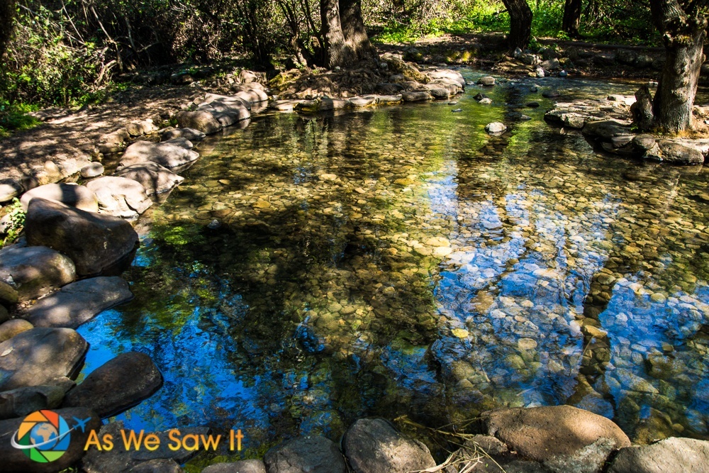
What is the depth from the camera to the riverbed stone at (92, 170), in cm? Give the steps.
Opposite edges: (80, 171), (104, 167)
Real span across the view ≈ 36.2 cm
Apparent span = sqrt((104 - 80)^2 + (171 - 167)^2) = 24 px
Focal length ≈ 480 px
Distance from the camera = focal length * real span / apparent span = 480 * 36.2 / 24 = 724.0 cm
